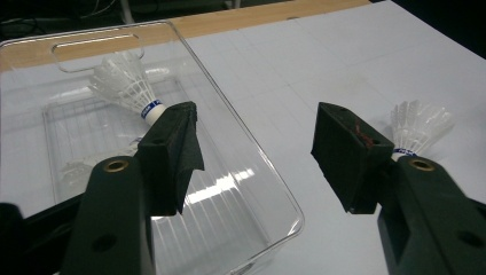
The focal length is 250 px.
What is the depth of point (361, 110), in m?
0.337
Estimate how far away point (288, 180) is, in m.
0.257
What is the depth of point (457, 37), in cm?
53.7
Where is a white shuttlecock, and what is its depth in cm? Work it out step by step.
Position in the image: (422, 123)
Endpoints: (421, 103), (423, 150)
Apparent size = √((423 − 421)² + (150 − 103)²) = 47 px
True size ≈ 5.2 cm
Distance from the camera = focal length × true size / apparent size = 250 × 5.2 / 47 = 27.7 cm
